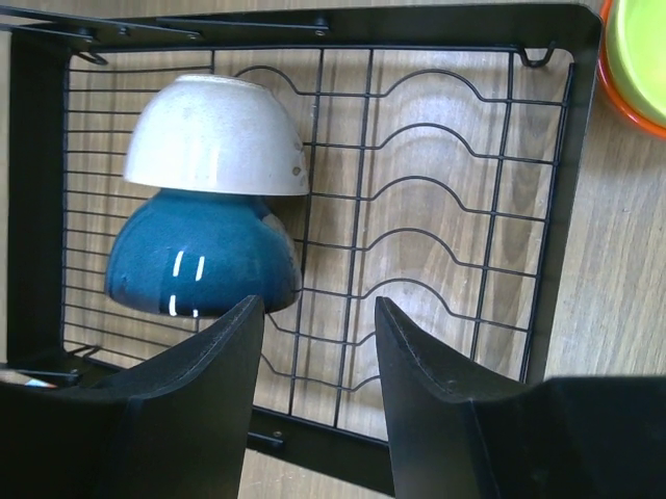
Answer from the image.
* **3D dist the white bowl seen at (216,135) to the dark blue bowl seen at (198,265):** 2.8 in
